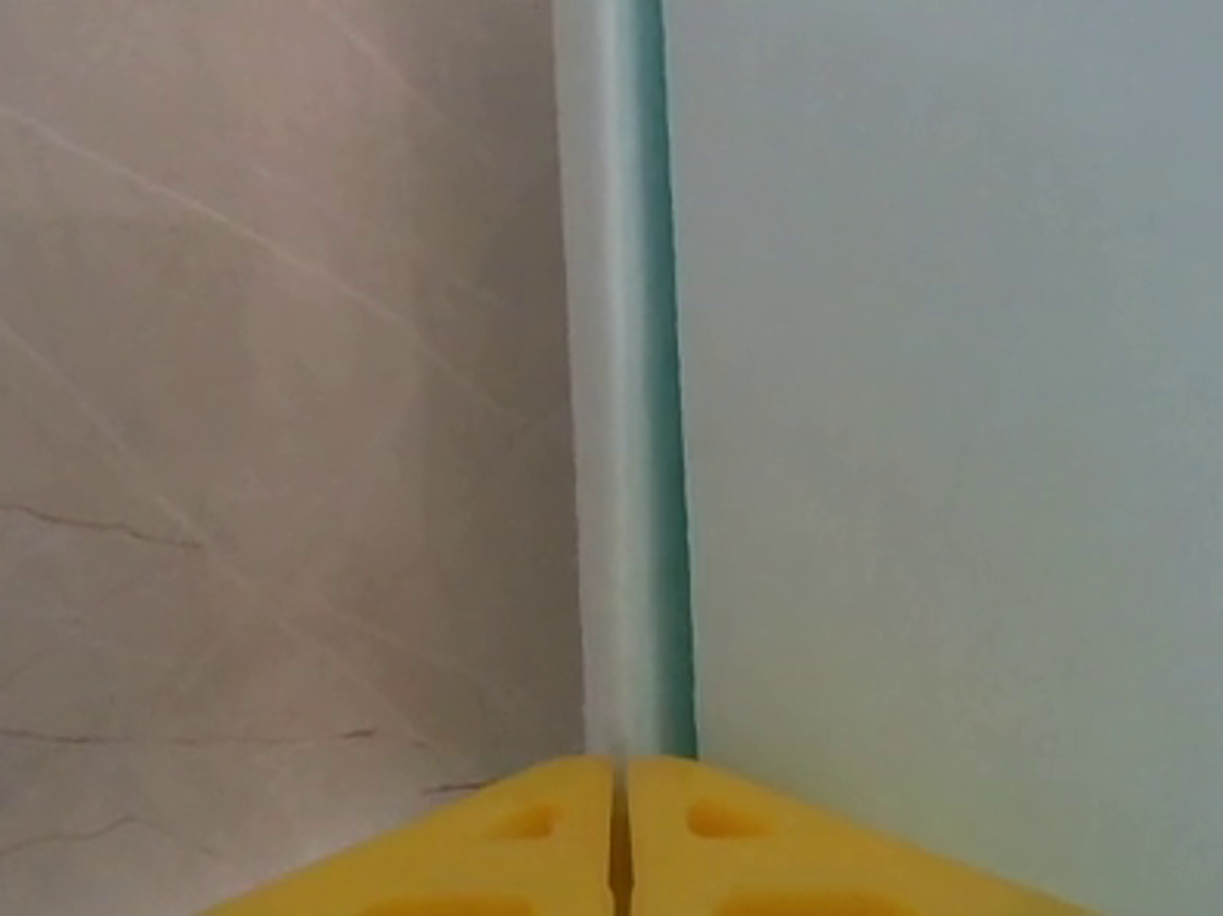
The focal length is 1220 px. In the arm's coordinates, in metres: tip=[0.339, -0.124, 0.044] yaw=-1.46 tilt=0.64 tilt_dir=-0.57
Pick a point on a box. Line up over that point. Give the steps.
Box: at (1125, 394)
Going straight down, the gripper lands at: (503, 736)
Offset right in the image: about 0.024 m
Offset up in the image: about 0.034 m
Image right, in the arm's axes = (cos(yaw), sin(yaw)) = (cos(-1.46), sin(-1.46)) = (0.111, -0.994)
Image up, in the arm's axes = (-sin(yaw), cos(yaw)) = (0.994, 0.111)
Move = offset right * image right + offset up * image up = 0.024 * (0.111, -0.994) + 0.034 * (0.994, 0.111) = (0.036, -0.020) m
Target = tip + move = (0.339, -0.124) + (0.036, -0.020) = (0.375, -0.144) m
Distance to move = sqrt(0.036^2 + (-0.020)^2) = 0.041 m
Already lined up (within 0.02 m)? 0.041 >= 0.02, so no
